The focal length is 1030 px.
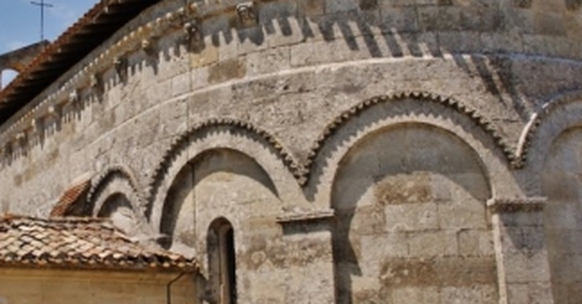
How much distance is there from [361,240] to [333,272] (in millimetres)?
485

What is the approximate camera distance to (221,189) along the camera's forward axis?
12.5 m

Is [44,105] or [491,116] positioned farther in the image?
[44,105]

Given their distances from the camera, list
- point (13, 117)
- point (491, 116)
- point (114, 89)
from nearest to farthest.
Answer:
point (491, 116) < point (114, 89) < point (13, 117)

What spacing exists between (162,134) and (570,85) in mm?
4974

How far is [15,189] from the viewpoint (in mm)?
17697

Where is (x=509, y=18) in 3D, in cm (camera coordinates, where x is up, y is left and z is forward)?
(156, -253, 1227)

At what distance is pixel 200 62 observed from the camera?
42.1 ft

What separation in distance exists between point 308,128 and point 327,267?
1602 mm

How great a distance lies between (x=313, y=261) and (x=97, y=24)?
16.2 feet

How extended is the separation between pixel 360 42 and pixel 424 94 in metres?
0.96

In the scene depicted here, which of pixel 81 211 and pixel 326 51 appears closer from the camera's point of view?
pixel 326 51

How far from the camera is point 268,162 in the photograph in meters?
12.0

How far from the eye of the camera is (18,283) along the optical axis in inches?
466

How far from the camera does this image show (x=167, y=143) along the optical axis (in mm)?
12975

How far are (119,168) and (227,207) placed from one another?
7.18ft

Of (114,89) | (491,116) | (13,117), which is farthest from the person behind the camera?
(13,117)

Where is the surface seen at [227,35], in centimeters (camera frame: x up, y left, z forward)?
(144, 79, 1262)

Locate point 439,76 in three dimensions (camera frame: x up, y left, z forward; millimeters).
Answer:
(861, -1669, 11875)

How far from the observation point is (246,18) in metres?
12.4

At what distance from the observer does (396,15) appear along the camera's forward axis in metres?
12.0

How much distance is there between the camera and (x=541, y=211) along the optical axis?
11687 mm

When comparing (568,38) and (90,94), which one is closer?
(568,38)
